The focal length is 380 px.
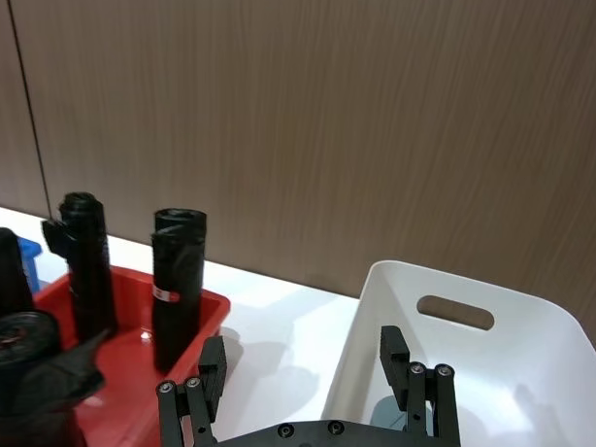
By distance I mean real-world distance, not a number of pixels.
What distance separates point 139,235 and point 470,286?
18.75 inches

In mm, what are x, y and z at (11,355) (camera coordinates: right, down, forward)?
(-143, 65, 187)

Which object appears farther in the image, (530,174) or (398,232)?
(398,232)

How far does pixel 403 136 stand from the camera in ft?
1.43

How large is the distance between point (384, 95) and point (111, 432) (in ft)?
1.38

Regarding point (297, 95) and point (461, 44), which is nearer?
point (461, 44)

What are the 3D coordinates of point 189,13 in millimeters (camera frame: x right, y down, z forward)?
(-127, -246, 443)

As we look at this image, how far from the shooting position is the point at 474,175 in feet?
1.42

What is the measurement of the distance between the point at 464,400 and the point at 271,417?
20.1cm

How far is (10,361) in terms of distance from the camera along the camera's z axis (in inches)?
7.24

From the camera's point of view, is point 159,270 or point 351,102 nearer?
point 159,270

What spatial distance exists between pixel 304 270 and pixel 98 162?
344mm

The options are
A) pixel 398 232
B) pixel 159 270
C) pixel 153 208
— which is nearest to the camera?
pixel 159 270

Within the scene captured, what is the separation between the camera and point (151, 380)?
1.210 feet

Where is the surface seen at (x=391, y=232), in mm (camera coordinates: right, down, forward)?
(119, 12, 488)

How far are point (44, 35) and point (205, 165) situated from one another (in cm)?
27.4

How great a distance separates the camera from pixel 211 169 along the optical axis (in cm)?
51.9

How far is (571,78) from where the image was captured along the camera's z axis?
37.2 cm

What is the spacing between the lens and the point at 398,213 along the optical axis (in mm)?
475

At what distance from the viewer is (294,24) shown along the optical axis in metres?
0.42

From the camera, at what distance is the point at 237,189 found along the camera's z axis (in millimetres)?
520

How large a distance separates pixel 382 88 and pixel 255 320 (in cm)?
31.1

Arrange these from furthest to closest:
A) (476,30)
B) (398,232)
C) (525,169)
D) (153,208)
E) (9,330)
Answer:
(153,208)
(398,232)
(525,169)
(476,30)
(9,330)
